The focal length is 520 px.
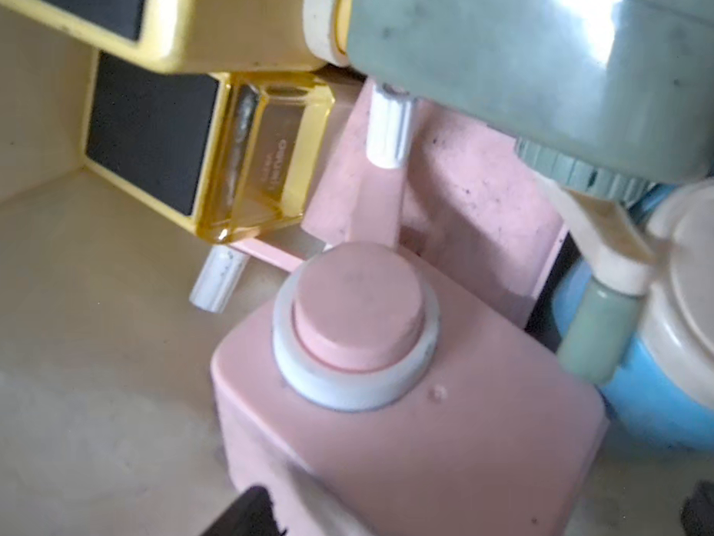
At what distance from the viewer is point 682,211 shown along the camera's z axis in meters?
0.104

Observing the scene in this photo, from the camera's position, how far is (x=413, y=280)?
0.372 feet

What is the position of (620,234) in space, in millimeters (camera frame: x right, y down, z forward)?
(57, -7, 101)

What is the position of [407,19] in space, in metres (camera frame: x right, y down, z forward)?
(0.010, -0.045, 0.098)

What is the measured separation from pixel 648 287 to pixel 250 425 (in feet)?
0.288

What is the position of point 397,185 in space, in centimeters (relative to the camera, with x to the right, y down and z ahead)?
(1.2, -2.1, 14.3)

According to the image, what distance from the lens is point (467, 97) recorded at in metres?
0.097

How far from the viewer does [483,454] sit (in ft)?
0.366

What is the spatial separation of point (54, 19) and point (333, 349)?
7.8cm

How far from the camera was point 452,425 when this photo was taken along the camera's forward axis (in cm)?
11.5

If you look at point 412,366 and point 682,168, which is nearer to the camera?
point 682,168

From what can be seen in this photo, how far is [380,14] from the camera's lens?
0.101 m

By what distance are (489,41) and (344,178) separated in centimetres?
7.9

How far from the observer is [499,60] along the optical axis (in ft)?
0.294

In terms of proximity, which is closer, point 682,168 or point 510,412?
point 682,168

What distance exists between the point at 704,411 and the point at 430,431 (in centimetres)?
6.1

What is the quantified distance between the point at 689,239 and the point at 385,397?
7.5 cm

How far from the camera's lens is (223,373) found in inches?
4.80

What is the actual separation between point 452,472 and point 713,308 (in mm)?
65

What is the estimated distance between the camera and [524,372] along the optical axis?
0.398ft
